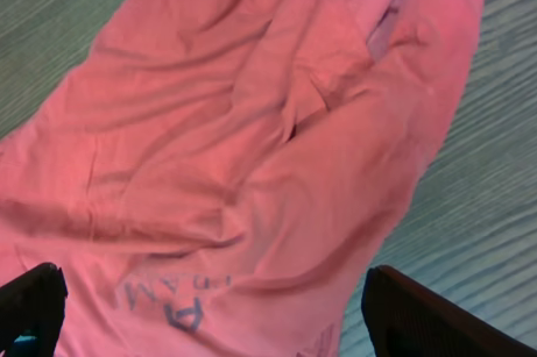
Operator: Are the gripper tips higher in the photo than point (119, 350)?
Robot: Yes
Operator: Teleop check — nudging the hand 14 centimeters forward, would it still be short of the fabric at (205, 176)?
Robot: Yes
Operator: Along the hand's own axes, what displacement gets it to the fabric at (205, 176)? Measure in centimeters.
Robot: left: 0.8; down: 9.3; forward: 22.3
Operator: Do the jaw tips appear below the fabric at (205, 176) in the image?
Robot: Yes
